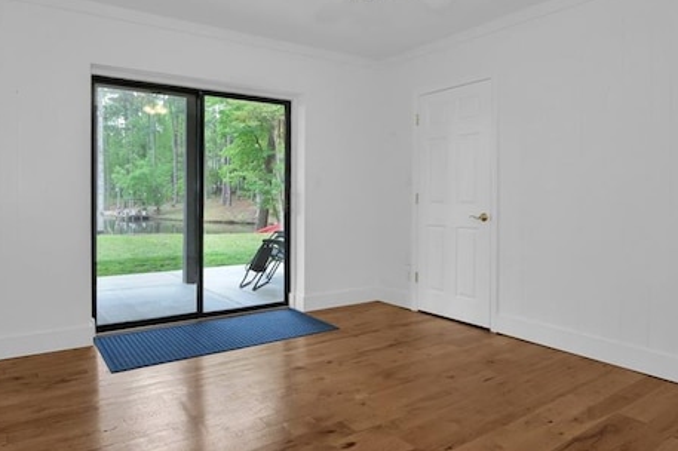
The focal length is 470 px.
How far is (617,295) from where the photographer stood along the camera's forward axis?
134 inches

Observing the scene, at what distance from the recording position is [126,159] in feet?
12.2

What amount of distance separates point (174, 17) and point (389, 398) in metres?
3.21

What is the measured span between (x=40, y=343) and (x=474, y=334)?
329 centimetres

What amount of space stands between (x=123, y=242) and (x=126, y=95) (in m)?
1.22

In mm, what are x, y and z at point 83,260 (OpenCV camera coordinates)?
(-1909, 262, 3374)

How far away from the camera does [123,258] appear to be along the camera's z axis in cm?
379

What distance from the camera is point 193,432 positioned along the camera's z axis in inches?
89.1

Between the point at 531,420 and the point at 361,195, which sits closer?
the point at 531,420

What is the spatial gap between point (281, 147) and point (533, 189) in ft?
7.42

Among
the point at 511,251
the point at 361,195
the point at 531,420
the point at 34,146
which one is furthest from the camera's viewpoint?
the point at 361,195

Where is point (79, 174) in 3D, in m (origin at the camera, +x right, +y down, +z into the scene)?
(-1.93, -0.38, 3.32)

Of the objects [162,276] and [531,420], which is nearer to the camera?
[531,420]

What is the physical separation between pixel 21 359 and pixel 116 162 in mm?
1595

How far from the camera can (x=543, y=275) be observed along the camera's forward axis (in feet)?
12.4

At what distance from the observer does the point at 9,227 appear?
3.04m

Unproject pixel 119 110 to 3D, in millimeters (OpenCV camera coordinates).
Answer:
(-1799, -940, 3663)

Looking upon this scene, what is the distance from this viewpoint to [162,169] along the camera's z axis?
12.8ft

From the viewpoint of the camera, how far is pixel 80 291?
3372 mm

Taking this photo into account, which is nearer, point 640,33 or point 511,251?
point 640,33

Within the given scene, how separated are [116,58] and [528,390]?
3.60 metres

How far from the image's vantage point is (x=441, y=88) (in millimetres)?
4423

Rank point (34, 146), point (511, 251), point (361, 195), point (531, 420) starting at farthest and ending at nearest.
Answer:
point (361, 195)
point (511, 251)
point (34, 146)
point (531, 420)
